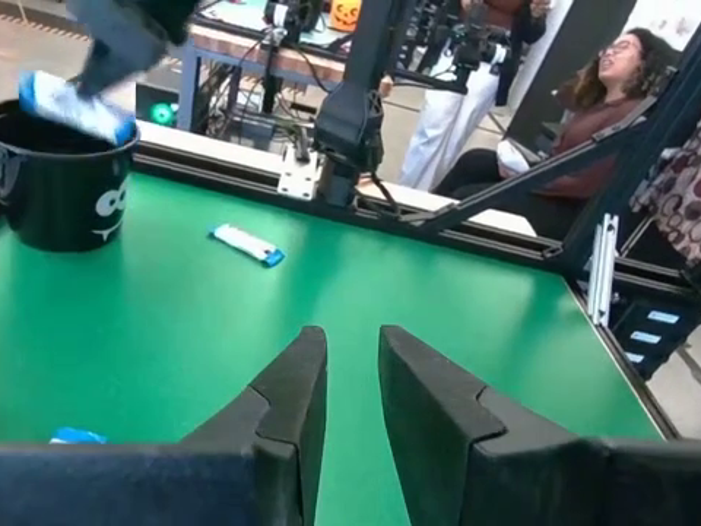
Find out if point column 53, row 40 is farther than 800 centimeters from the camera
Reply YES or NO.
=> NO.
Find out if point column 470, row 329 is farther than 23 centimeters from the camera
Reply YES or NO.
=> YES.
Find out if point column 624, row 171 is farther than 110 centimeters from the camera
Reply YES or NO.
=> NO.
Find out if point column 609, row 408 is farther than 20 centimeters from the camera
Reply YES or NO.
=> YES.
